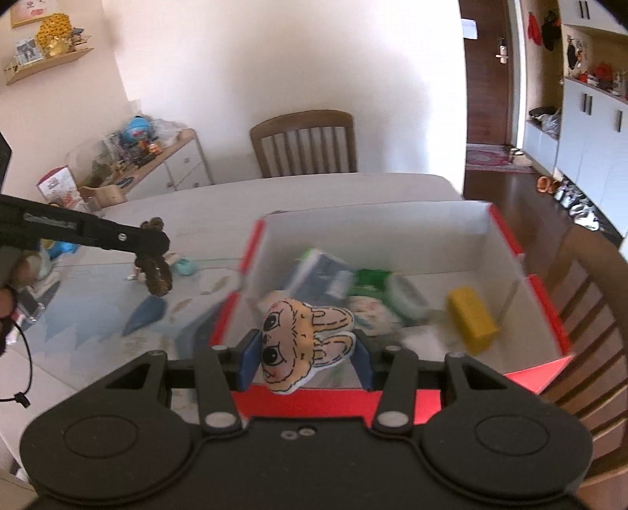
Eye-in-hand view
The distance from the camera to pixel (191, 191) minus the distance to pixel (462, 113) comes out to -28.1 cm.
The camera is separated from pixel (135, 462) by 3.8 cm.
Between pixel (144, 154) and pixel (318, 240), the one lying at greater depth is pixel (144, 154).
